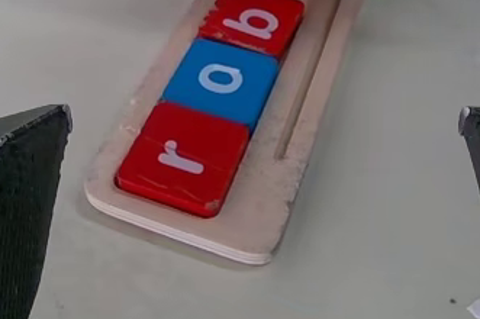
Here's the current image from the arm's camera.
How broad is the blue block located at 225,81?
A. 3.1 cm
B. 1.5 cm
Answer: A. 3.1 cm
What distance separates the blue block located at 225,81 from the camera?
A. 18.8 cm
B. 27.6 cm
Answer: A. 18.8 cm
